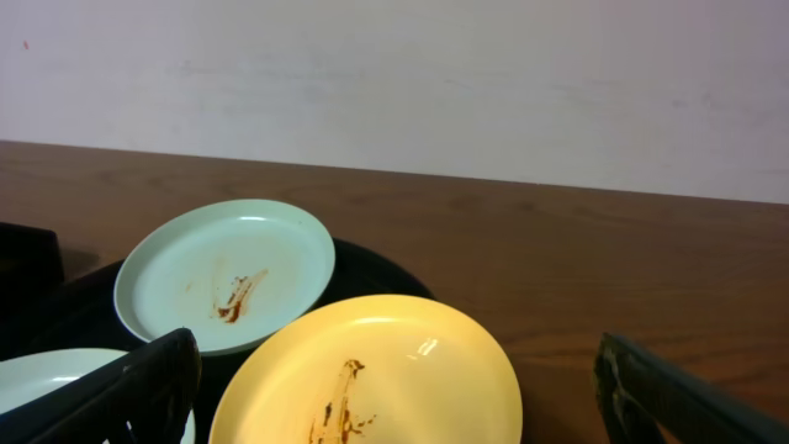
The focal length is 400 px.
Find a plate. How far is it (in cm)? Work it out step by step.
Position in the image: (226, 273)
Endpoints: (135, 335), (312, 216)
Size in the image = √((312 - 135)² + (335 - 216)²) = 213 px
Physical size ≈ 17.5 cm
Distance from the camera = focal length · physical size / size in the image = 400 · 17.5 / 213 = 32.9 cm
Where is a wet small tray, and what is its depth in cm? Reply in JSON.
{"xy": [69, 321], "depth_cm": 32.5}
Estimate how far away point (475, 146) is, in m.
0.592
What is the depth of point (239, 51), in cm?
56.8
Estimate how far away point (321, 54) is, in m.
0.556
